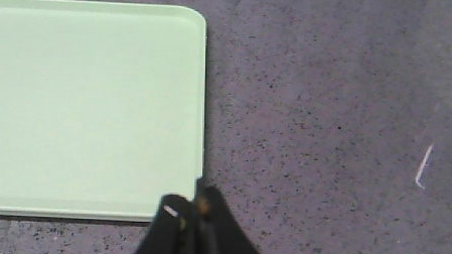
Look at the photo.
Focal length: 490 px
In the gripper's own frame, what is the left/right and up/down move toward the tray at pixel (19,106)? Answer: left: 13.6 cm, down: 7.8 cm
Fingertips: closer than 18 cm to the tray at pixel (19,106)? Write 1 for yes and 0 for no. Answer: 0
